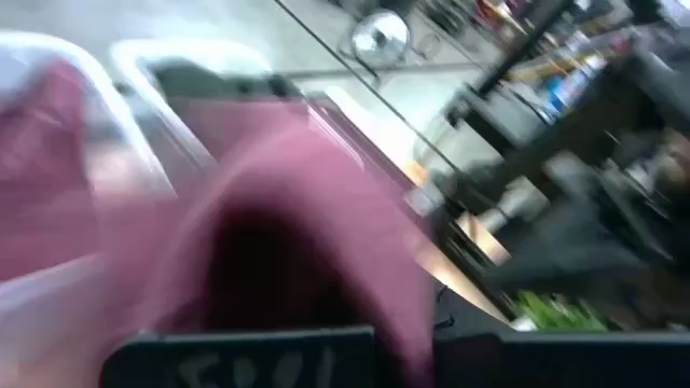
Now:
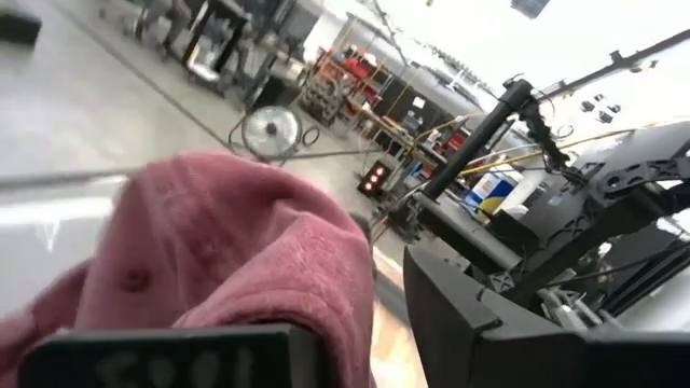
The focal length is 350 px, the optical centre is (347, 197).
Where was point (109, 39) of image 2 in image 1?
out of view
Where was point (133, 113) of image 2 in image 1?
[252, 24]
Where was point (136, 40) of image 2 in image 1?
out of view
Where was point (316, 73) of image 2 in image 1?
out of view
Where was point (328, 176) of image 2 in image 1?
[438, 89]
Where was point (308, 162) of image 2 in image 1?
[421, 75]
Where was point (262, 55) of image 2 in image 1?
out of view
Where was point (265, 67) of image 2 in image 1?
out of view
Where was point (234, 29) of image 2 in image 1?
out of view
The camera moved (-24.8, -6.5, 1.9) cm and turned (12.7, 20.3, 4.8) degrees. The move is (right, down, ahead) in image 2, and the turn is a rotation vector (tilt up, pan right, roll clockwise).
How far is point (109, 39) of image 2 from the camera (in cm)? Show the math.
Same point in image 1: out of view, so can't triangulate
Depth ≈ 339.2 cm
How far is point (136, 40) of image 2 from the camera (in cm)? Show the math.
Same point in image 1: out of view, so can't triangulate
Depth ≈ 379.2 cm
